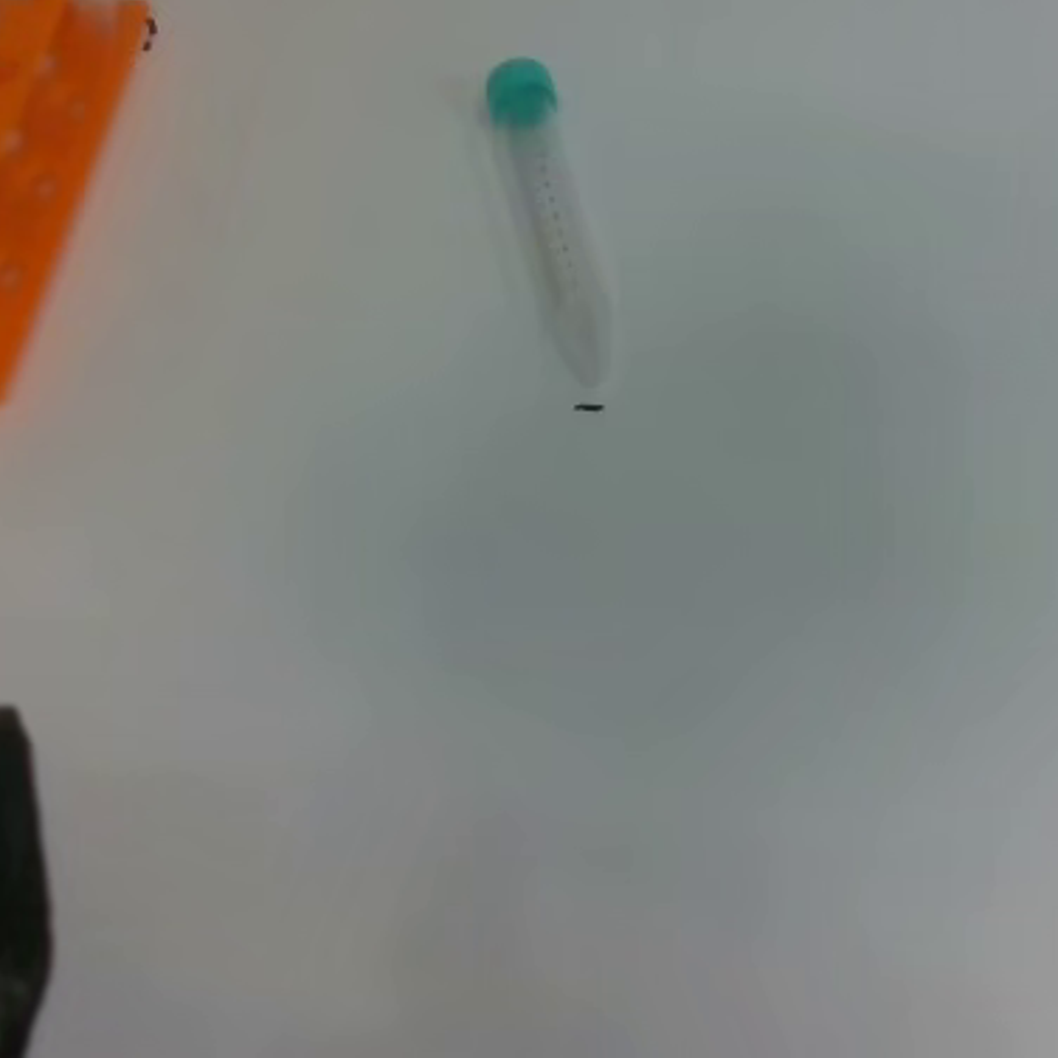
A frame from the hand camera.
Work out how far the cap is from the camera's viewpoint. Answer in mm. Approx. 522 mm
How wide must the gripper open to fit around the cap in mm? Approx. 22 mm
